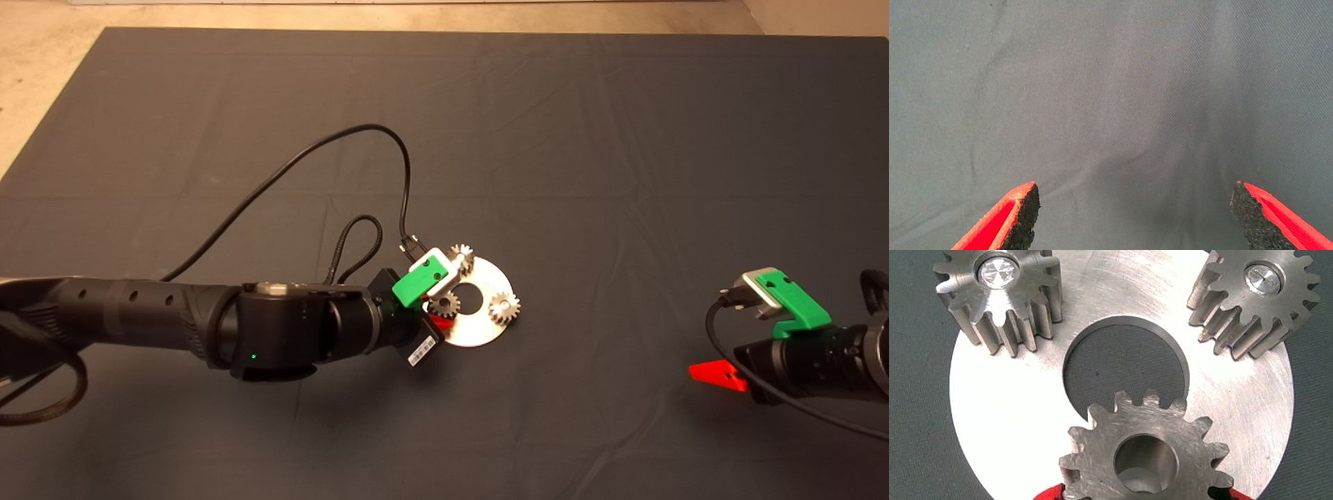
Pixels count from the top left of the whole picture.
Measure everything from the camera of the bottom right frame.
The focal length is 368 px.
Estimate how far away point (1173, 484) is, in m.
0.09
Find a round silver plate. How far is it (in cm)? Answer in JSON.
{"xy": [1014, 426], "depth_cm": 14.9}
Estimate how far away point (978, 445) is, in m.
0.15
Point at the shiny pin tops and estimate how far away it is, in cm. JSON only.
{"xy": [997, 273], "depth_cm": 13.7}
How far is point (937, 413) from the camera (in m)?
0.15
